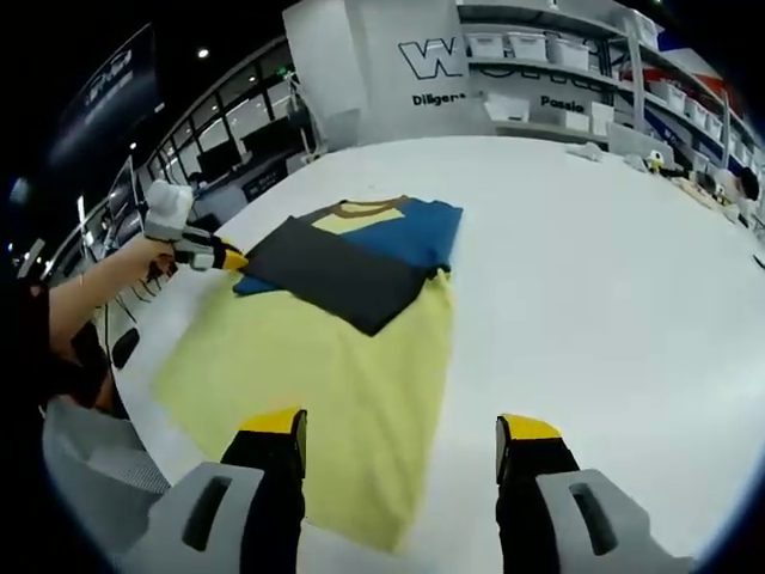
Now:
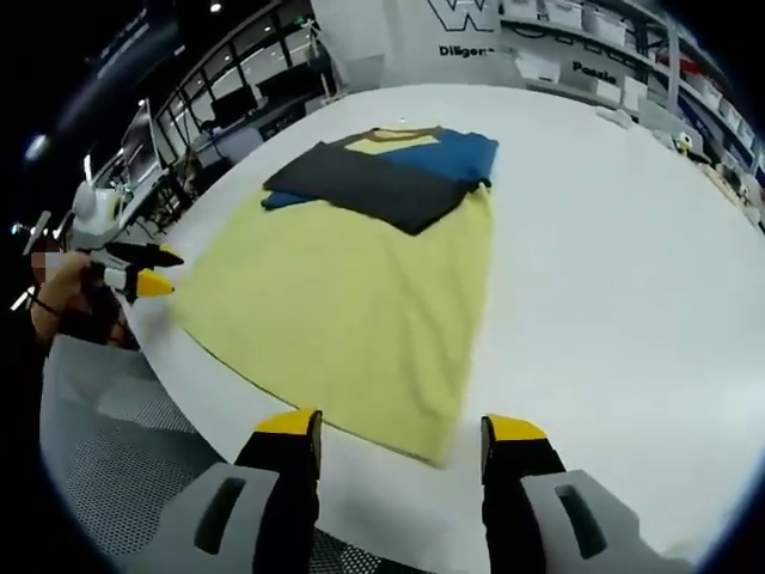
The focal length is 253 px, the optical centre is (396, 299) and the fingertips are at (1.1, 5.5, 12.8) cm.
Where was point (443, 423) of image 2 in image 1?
[401, 520]
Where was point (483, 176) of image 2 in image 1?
[442, 260]
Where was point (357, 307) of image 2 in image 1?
[317, 415]
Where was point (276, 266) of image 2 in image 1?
[245, 363]
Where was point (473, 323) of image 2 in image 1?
[430, 428]
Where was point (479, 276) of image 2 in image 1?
[434, 380]
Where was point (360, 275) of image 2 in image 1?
[319, 380]
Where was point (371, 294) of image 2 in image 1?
[329, 402]
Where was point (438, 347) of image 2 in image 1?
[394, 454]
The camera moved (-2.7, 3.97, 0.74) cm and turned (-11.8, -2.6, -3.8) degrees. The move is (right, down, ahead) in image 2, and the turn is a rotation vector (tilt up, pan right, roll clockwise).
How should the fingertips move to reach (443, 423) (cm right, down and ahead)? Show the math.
Match in image 1: (401, 520)
Lens distortion: too large to triangulate
Estimated depth ≈ 12.4 cm
Right of the camera ≈ 2.6 cm
Down from the camera ≈ 6.7 cm
From the fingertips = (right, down, depth) - fingertips = (2.6, 6.7, 12.4) - (1.1, 5.5, 12.8) = (1.5, 1.2, -0.4) cm
Between the fingers? maybe
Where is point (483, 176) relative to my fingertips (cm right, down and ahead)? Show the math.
Match in image 1: (442, 260)
Lens distortion: too large to triangulate
Estimated depth ≈ 23.8 cm
Right of the camera ≈ 9.4 cm
Down from the camera ≈ -13.3 cm
From the fingertips = (right, down, depth) - fingertips = (9.4, -13.3, 23.8) - (1.1, 5.5, 12.8) = (8.3, -18.8, 11.0) cm
Between the fingers? no
